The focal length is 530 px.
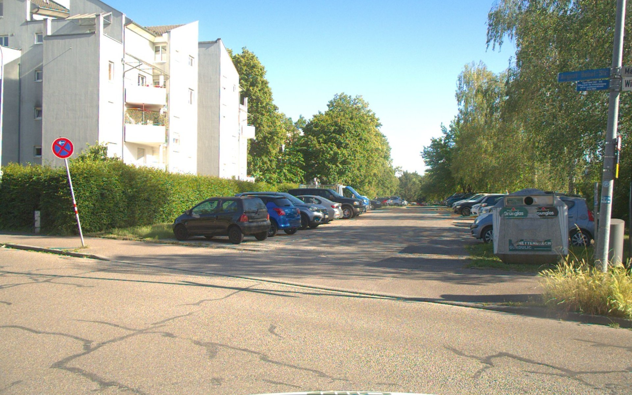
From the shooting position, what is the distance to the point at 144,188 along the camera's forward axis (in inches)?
948

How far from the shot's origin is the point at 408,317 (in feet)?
23.9

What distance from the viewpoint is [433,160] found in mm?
79391

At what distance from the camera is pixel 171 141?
1678 inches

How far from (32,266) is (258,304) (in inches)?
283

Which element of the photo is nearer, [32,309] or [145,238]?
[32,309]

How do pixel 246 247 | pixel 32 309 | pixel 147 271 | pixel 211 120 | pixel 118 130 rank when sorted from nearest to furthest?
pixel 32 309, pixel 147 271, pixel 246 247, pixel 118 130, pixel 211 120

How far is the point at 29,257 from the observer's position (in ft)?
46.6

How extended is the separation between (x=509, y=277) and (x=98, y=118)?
1279 inches

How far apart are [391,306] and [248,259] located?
20.2 ft

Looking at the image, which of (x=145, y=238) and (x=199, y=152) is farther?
(x=199, y=152)

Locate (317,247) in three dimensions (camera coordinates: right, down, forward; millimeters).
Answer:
(-103, 1495, 15579)

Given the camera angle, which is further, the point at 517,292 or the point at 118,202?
the point at 118,202

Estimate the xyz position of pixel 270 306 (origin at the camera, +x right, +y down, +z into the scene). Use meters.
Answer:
(-0.77, 1.61, 8.00)

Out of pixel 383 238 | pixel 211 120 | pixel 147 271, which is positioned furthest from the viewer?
pixel 211 120

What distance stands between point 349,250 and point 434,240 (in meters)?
3.89

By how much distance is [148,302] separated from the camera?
8.06 metres

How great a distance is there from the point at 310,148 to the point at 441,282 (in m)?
66.7

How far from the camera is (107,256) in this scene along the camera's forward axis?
14.5m

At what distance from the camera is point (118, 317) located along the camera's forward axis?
6924mm

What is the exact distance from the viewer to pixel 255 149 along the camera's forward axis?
7211cm

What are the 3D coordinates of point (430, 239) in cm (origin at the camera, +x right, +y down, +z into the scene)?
(357, 141, 1739)

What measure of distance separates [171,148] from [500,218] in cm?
3514
